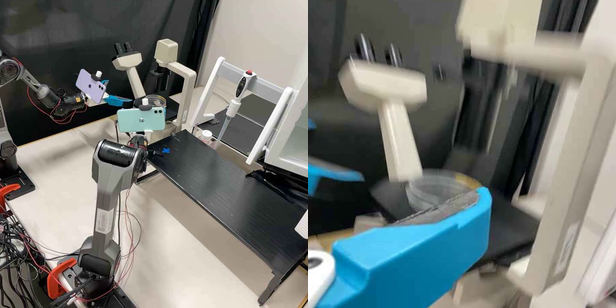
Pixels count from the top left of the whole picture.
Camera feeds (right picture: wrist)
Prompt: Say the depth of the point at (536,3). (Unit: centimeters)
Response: About 32.9 centimeters

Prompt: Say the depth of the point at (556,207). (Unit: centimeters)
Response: About 26.4 centimeters

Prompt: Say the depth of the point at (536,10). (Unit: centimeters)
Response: About 33.2 centimeters

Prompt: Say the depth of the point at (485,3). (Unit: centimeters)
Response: About 32.7 centimeters

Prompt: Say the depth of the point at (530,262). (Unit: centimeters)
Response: About 28.0 centimeters

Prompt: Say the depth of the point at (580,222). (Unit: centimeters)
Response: About 27.9 centimeters

